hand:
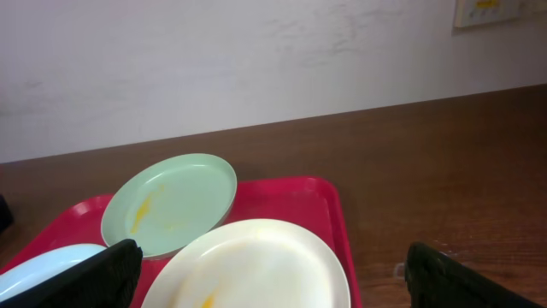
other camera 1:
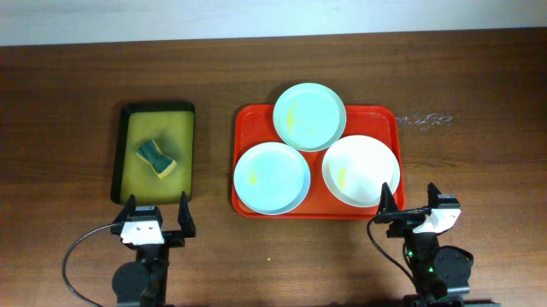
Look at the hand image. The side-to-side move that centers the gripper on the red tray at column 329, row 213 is 72 millimetres right.
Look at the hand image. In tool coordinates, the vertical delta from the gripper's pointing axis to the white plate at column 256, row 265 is 157 millimetres down.
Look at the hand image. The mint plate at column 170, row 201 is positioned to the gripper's left.
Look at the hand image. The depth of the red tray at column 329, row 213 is 346 millimetres.
